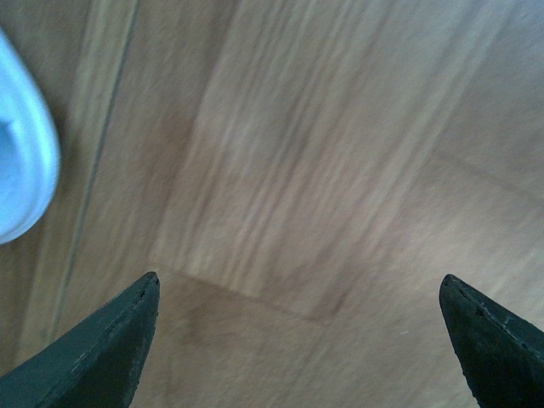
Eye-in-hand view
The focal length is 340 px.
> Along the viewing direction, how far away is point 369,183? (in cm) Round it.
17 cm.
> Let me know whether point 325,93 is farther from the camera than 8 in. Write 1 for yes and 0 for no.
0
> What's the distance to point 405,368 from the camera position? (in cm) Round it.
20 cm.
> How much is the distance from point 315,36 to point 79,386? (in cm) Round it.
15 cm.
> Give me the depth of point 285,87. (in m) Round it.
0.15 m.
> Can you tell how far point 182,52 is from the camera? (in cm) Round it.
15 cm.
